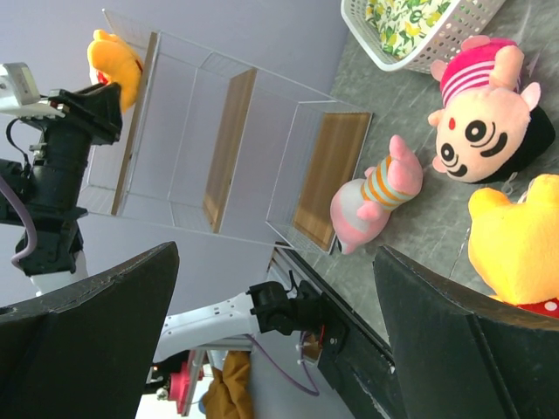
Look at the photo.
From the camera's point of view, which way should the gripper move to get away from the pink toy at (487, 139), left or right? left
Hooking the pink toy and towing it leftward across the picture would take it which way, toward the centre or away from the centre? toward the centre
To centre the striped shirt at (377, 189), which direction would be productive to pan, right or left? right
